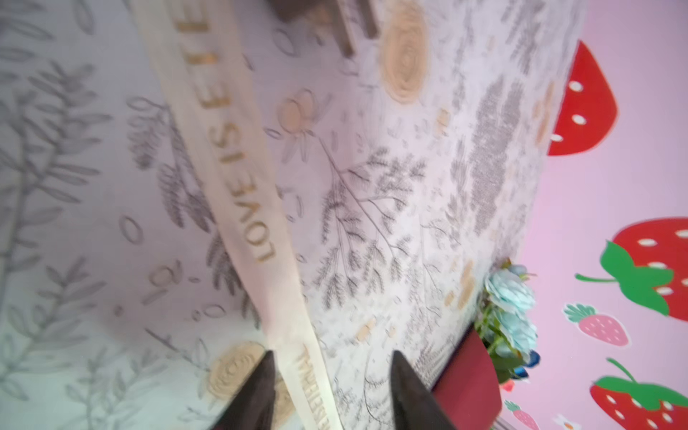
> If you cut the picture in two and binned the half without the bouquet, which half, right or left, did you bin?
Left.
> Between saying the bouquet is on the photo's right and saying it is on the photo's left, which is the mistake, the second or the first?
The second.
